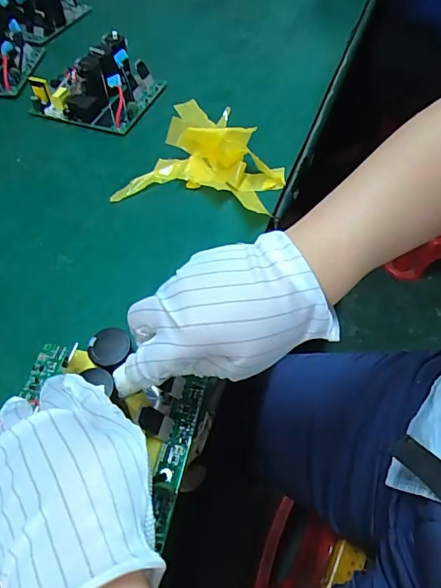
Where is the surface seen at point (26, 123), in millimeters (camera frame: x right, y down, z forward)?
(-242, -214, 545)

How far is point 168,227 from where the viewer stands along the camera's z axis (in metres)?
0.436

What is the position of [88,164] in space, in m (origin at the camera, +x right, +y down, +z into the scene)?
(-0.149, -0.146, 0.492)

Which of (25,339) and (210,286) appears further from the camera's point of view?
(25,339)

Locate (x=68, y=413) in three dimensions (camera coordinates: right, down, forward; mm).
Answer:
(-82, 64, 233)

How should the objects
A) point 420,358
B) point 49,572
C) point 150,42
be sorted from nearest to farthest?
point 49,572
point 420,358
point 150,42

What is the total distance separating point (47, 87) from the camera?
53.2 centimetres

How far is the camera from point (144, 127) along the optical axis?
1.729 ft

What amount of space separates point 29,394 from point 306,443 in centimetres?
27.7

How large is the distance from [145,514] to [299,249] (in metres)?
0.163

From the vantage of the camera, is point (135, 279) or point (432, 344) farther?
point (432, 344)

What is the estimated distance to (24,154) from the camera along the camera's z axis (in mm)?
502

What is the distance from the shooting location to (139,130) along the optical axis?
1.722 feet

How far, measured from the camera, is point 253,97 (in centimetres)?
55.9

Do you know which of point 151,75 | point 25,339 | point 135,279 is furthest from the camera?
point 151,75

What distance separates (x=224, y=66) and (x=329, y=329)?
0.479 m

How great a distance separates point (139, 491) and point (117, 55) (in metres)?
0.506

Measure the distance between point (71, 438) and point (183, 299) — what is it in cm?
9.4

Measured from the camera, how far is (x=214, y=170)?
0.476m

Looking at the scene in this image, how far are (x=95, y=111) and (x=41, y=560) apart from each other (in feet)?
1.624

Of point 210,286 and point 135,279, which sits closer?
point 210,286

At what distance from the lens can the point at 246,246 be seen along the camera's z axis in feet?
0.917

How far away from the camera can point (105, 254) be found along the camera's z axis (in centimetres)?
42.0
